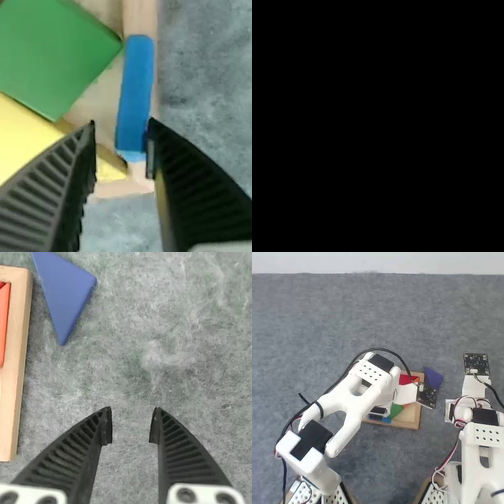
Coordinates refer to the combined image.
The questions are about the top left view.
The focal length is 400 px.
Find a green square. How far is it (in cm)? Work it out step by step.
Pixel: (38, 43)
Opposite edges: (8, 93), (77, 3)
Apparent span = sqrt((77 - 8)^2 + (93 - 3)^2) = 113 px
Real span: about 3.4 cm
Distance from the camera = focal length * real span / apparent span = 400 * 3.4 / 113 = 12.0 cm
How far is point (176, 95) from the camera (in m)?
0.143
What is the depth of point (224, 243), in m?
0.081
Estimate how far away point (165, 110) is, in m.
0.145
